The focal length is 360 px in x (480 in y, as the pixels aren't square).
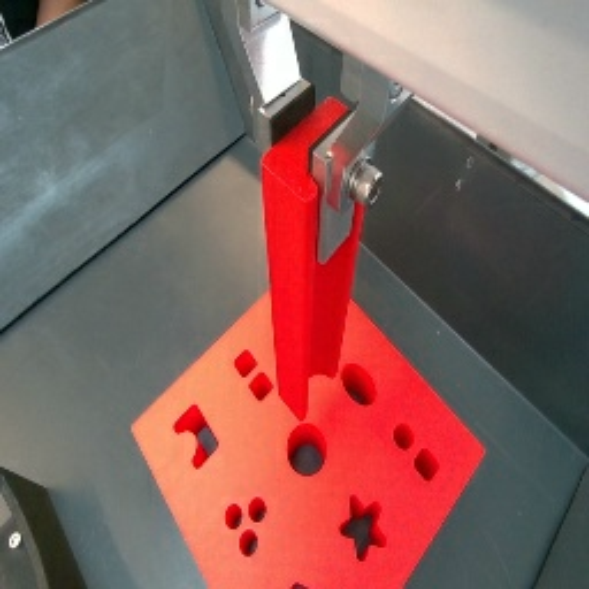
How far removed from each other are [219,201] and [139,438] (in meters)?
0.28

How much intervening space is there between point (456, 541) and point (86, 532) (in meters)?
0.35

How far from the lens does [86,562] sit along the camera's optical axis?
32.8 cm

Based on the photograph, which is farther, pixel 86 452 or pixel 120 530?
pixel 86 452

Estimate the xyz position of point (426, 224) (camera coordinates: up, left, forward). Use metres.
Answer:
(0.058, -0.154, 0.398)

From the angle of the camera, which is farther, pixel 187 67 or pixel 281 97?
pixel 187 67

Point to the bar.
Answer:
(307, 300)

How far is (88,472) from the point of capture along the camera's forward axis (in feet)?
1.19

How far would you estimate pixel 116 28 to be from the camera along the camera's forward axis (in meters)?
0.45

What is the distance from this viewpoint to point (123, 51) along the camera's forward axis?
18.18 inches

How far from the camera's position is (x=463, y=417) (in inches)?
14.74

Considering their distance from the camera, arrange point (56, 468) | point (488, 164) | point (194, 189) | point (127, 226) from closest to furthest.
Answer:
point (488, 164) → point (56, 468) → point (127, 226) → point (194, 189)

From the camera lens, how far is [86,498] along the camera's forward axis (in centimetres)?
35.2

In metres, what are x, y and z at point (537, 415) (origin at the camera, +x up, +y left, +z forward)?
(-0.095, -0.262, 0.374)

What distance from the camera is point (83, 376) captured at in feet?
1.33

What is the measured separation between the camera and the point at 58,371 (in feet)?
1.34

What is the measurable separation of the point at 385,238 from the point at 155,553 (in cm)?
35.7

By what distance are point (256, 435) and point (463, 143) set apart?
0.28m
